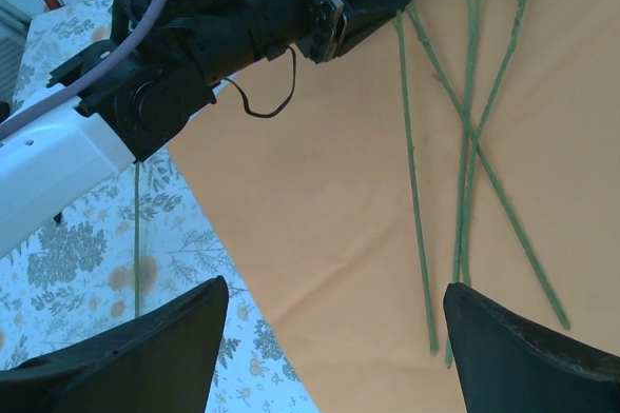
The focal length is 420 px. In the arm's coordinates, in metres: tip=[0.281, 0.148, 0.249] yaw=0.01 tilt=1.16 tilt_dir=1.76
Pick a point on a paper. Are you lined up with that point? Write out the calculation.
Paper: at (303, 191)
Going straight down, the gripper lands at: (445, 323)
Offset right in the image ≈ -0.140 m
Offset up in the image ≈ 0.141 m
Image right, in the arm's axes = (cos(yaw), sin(yaw)) = (cos(0.01), sin(0.01)) = (1.000, 0.010)
Image up, in the arm's axes = (-sin(yaw), cos(yaw)) = (-0.010, 1.000)
Move = offset right × image right + offset up × image up = -0.140 × (1.000, 0.010) + 0.141 × (-0.010, 1.000) = (-0.141, 0.140) m
Target = tip + move = (0.281, 0.148) + (-0.141, 0.140) = (0.140, 0.288) m
Distance to move = √((-0.141)² + 0.140²) = 0.199 m
Lined up (within 0.02 m)? 0.199 ≥ 0.02, so no
